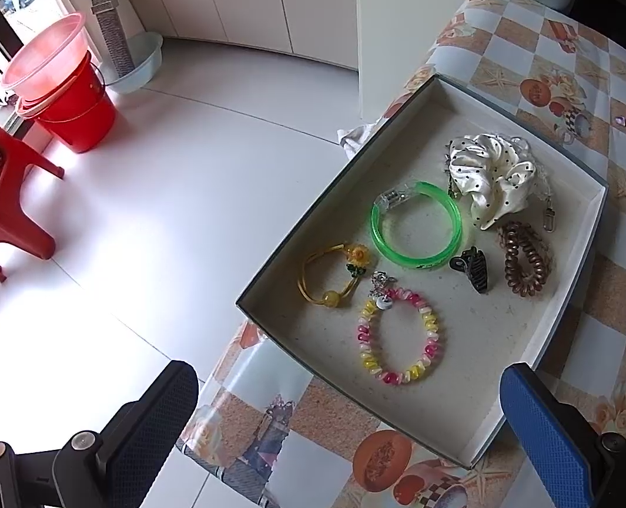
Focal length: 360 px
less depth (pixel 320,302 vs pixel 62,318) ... pixel 320,302
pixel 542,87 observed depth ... 368 mm
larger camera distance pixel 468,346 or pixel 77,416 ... pixel 77,416
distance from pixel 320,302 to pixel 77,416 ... 1073 mm
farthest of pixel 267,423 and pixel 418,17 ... pixel 418,17
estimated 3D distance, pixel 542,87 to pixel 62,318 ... 1382 mm
